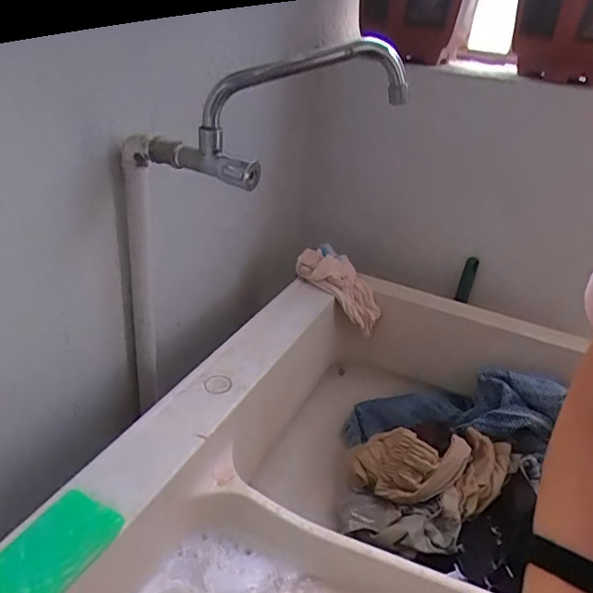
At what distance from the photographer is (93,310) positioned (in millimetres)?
662

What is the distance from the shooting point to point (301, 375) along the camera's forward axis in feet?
2.66

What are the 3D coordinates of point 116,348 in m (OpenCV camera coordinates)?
(-0.250, 0.073, 0.715)

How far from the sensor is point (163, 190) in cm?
59.9

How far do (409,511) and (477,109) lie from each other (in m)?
0.75

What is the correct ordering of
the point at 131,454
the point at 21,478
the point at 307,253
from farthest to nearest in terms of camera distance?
the point at 307,253 > the point at 21,478 > the point at 131,454

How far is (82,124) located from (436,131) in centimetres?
74.1

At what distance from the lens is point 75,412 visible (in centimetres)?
67.2

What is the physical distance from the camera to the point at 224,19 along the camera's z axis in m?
0.53

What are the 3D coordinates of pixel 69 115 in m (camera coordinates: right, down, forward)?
(-0.205, -0.163, 0.465)

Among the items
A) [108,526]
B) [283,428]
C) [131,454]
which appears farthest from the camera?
[283,428]

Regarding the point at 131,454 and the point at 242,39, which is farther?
the point at 242,39

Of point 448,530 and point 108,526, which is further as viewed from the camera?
point 448,530

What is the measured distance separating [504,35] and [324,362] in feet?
2.37

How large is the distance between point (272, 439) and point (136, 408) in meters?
0.21

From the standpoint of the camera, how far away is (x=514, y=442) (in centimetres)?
76.4

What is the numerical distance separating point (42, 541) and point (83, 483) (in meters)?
0.08

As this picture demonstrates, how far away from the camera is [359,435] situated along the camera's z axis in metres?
0.81

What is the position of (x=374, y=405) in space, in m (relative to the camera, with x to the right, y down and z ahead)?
(0.130, 0.181, 0.858)

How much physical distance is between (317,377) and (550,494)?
1.688 ft

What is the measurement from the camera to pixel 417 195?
1.12m

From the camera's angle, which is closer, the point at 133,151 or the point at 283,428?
the point at 133,151

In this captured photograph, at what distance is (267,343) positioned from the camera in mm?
737
